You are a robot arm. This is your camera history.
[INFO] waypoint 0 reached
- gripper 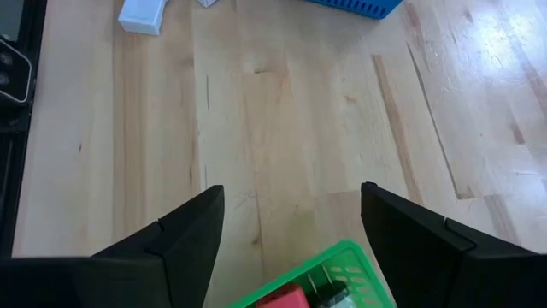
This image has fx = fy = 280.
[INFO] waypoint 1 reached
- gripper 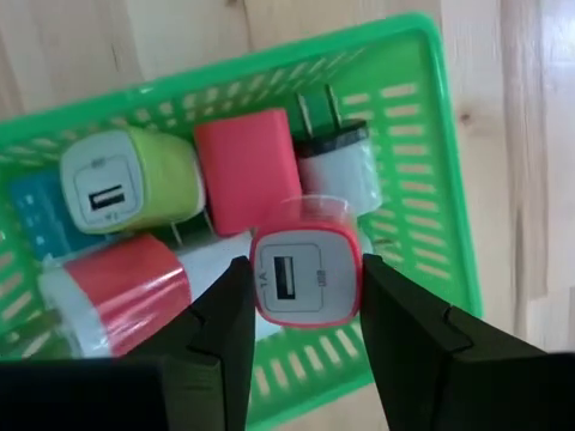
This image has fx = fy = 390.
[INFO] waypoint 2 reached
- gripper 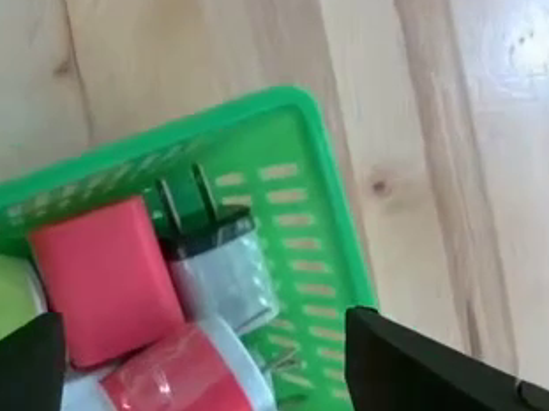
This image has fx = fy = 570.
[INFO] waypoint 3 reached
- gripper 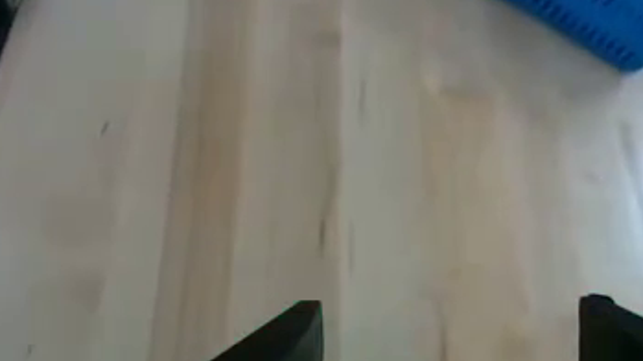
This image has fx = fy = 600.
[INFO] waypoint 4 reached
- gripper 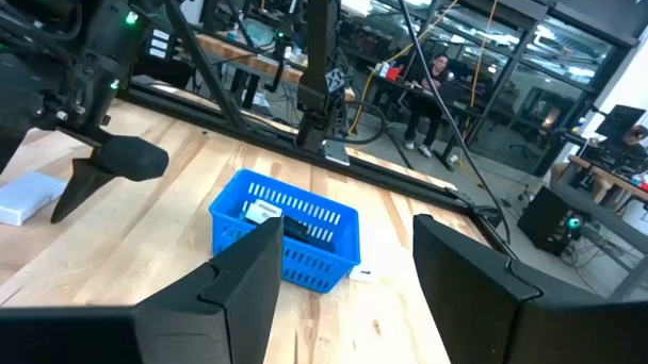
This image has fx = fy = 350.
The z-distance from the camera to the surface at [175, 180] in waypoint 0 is 234 millimeters.
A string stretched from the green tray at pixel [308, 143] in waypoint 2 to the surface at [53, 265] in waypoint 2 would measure 72 millimeters.
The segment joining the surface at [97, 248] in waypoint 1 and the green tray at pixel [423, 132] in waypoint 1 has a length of 114 millimeters.
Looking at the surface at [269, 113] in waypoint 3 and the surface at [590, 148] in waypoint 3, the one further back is the surface at [590, 148] in waypoint 3.
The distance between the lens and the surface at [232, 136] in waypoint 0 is 249 millimeters.
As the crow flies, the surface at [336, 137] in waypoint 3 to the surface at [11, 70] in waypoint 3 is 134 millimeters.
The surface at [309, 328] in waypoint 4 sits 317 millimeters from the camera.
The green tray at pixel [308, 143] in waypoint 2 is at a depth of 150 millimeters.
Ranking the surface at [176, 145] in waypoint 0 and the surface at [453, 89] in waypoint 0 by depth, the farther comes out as the surface at [453, 89] in waypoint 0.
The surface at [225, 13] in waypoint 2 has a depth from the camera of 201 millimeters.
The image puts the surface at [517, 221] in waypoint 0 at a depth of 247 millimeters.
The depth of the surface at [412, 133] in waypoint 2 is 237 millimeters.
